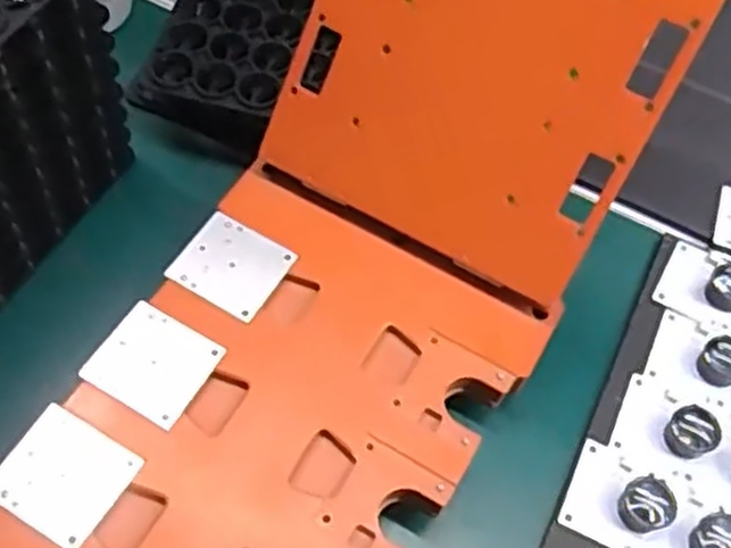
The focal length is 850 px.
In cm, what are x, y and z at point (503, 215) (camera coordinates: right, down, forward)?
(6.3, -2.7, 38.9)

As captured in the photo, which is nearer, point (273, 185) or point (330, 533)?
point (330, 533)

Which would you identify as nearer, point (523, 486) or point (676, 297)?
point (523, 486)

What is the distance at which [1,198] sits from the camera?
379 millimetres

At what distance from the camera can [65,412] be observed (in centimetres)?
35.2

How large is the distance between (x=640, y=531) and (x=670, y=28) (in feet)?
0.712

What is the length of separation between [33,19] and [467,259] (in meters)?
0.215

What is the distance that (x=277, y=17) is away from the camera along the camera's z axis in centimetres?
48.0

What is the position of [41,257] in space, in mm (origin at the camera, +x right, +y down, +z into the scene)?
(-167, -9, 432)

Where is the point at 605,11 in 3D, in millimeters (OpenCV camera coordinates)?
(99, -108, 352)

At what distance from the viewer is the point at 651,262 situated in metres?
0.460

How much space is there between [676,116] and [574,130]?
184 millimetres

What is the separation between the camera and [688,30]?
1.130ft

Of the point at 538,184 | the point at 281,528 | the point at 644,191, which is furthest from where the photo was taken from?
the point at 644,191

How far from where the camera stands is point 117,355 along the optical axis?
369 mm

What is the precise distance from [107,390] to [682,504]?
263mm

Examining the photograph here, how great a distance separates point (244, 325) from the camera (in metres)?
0.385

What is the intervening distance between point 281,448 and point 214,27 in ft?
0.785

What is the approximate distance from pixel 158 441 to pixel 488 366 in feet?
0.489

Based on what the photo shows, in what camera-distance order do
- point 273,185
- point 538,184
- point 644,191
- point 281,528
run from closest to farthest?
point 281,528, point 538,184, point 273,185, point 644,191

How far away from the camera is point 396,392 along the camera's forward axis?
377 millimetres

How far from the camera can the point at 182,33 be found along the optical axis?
1.511 ft

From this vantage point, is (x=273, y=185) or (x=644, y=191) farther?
(x=644, y=191)
